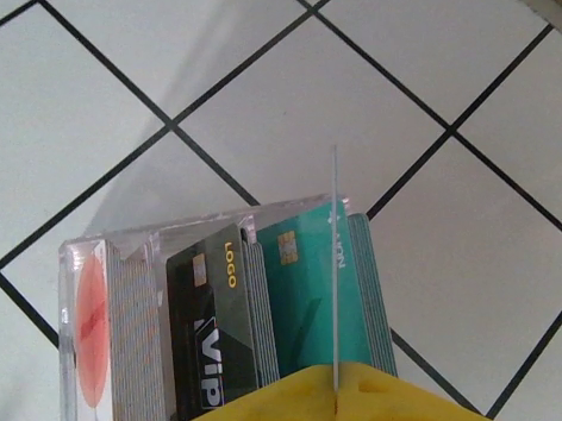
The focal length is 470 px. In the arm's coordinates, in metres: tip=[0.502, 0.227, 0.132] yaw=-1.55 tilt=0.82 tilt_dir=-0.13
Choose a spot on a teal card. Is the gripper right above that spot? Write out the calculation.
Teal card: pixel (312, 283)
Spot straight below the gripper: (291, 387)
Error right in the picture: about 0.002 m
Error up in the picture: about 0.031 m
Picture right, in the arm's axes = (cos(yaw), sin(yaw)) = (cos(-1.55), sin(-1.55)) = (0.021, -1.000)
Picture up, in the arm's axes = (-sin(yaw), cos(yaw)) = (1.000, 0.021)
Move = error right * picture right + error up * picture up = 0.002 * (0.021, -1.000) + 0.031 * (1.000, 0.021) = (0.031, -0.001) m
Target = tip + move = (0.502, 0.227) + (0.031, -0.001) = (0.533, 0.226) m
Length of the move = sqrt(0.031^2 + (-0.001)^2) = 0.031 m
Lined up (within 0.02 m)? 0.031 >= 0.02, so no
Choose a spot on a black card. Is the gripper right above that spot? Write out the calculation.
Black card: pixel (211, 319)
Spot straight below the gripper: (291, 387)
Error right in the picture: about -0.031 m
Error up in the picture: about 0.022 m
Picture right, in the arm's axes = (cos(yaw), sin(yaw)) = (cos(-1.55), sin(-1.55)) = (0.021, -1.000)
Picture up, in the arm's axes = (-sin(yaw), cos(yaw)) = (1.000, 0.021)
Move = error right * picture right + error up * picture up = -0.031 * (0.021, -1.000) + 0.022 * (1.000, 0.021) = (0.021, 0.031) m
Target = tip + move = (0.502, 0.227) + (0.021, 0.031) = (0.523, 0.258) m
Length of the move = sqrt(0.021^2 + 0.031^2) = 0.037 m
Lined up (within 0.02 m)? 0.037 >= 0.02, so no
